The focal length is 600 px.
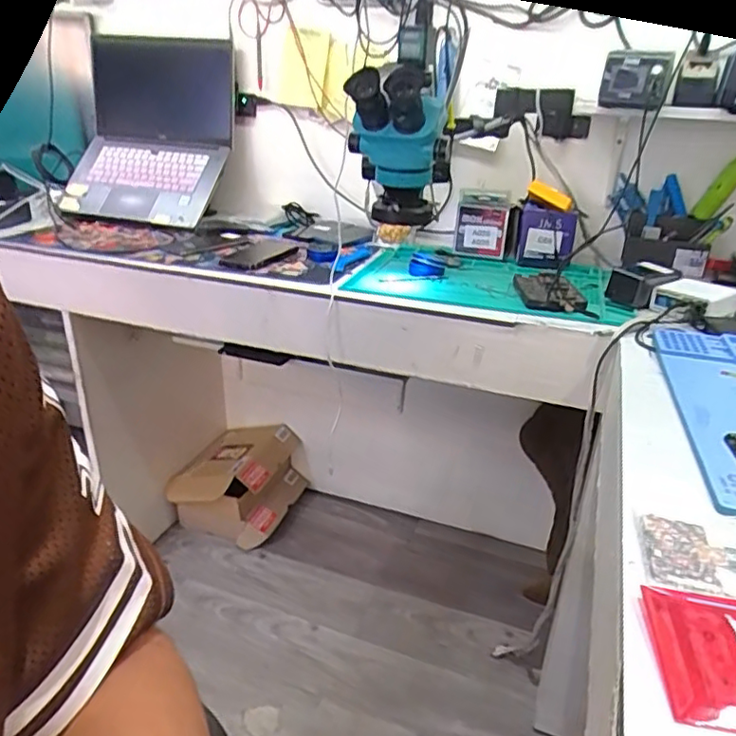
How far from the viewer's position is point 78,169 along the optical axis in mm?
1233

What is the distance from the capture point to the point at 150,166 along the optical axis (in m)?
1.219

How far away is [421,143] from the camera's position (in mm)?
761

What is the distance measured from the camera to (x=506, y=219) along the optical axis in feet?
3.308

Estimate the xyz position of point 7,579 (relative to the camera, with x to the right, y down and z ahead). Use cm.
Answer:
(-13.0, 7.6, 21.8)

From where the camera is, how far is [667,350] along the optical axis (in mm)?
731

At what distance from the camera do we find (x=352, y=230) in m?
1.244

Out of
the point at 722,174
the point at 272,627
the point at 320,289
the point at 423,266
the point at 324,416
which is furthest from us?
the point at 324,416

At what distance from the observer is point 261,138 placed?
3.956 feet

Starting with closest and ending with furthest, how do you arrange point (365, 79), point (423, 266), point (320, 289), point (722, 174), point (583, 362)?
point (365, 79), point (583, 362), point (320, 289), point (423, 266), point (722, 174)

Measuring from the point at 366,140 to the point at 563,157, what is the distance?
38.9 cm

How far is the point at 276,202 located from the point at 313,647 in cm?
93.7

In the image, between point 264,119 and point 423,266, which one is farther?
point 264,119

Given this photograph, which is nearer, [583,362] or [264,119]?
[583,362]

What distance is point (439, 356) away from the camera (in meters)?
0.899

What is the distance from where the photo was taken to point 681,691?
31.6 cm

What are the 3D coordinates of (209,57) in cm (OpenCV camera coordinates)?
(-30.1, -58.9, 114.5)

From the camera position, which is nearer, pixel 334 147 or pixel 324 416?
pixel 334 147

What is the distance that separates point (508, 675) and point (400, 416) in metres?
0.593

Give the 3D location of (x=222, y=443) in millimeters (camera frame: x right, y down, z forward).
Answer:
(-390, 202, 1620)

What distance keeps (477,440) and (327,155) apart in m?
0.699

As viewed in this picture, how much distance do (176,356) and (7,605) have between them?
1484 millimetres

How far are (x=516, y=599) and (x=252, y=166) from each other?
113.8cm
